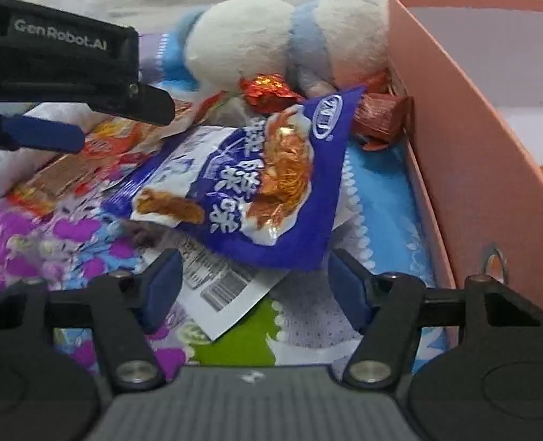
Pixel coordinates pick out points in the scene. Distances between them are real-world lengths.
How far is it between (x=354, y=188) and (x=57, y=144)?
0.20m

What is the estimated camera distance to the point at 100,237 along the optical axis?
281 millimetres

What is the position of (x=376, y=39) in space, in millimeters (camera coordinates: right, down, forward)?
(97, -160, 322)

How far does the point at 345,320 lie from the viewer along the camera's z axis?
203 millimetres

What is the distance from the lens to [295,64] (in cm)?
36.2

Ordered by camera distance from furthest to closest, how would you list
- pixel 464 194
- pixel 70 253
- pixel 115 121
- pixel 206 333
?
pixel 115 121
pixel 70 253
pixel 206 333
pixel 464 194

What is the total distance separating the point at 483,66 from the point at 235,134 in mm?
251

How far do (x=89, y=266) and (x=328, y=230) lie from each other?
170 millimetres

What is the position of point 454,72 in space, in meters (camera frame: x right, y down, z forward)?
(0.084, -0.064, 0.158)

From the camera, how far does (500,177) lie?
0.404 ft

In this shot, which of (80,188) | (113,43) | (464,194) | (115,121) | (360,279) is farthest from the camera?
(115,121)

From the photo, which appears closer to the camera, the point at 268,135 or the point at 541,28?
the point at 268,135

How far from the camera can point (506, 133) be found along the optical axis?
0.371 feet

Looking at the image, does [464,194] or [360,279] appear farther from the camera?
[464,194]

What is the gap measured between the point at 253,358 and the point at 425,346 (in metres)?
0.09

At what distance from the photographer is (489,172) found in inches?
5.20

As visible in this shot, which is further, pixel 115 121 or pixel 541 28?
pixel 115 121

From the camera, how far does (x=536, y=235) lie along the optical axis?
0.10 metres

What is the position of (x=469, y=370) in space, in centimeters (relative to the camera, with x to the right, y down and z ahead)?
(3.3, 2.6, 5.7)

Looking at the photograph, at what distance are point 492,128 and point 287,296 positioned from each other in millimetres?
137

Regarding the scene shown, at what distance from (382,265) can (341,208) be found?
2.01 inches

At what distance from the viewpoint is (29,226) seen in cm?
27.3

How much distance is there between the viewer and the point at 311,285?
0.22 m
